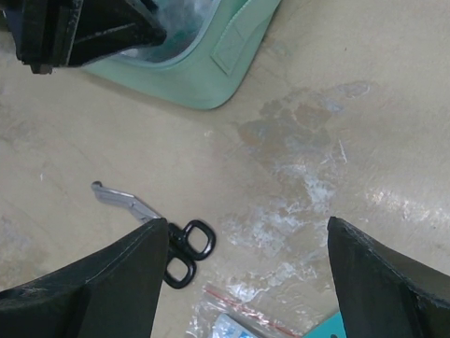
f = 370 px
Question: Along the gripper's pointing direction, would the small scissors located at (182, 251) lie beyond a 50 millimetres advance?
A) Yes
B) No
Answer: A) Yes

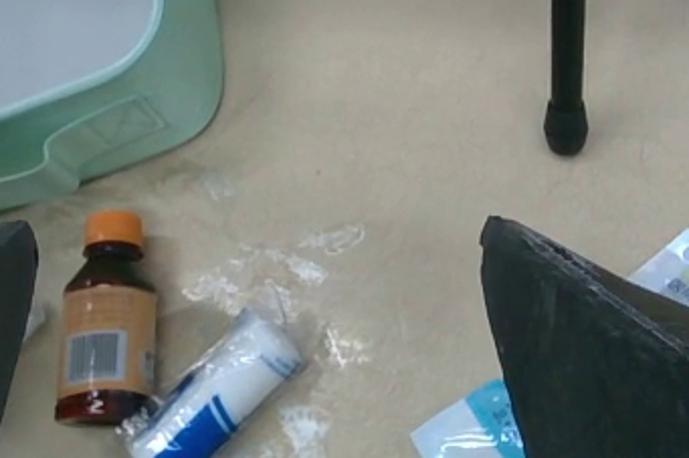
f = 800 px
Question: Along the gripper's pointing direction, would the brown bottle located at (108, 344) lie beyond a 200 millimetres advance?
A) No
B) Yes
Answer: A) No

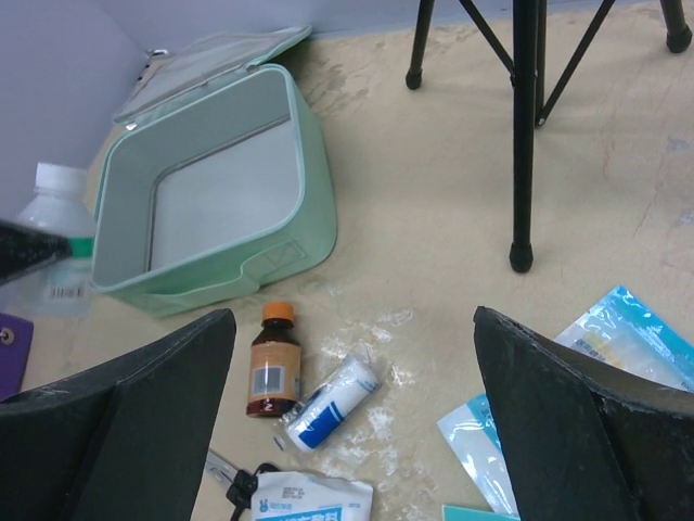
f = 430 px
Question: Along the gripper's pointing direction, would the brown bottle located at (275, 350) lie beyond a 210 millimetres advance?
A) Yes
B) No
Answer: B) No

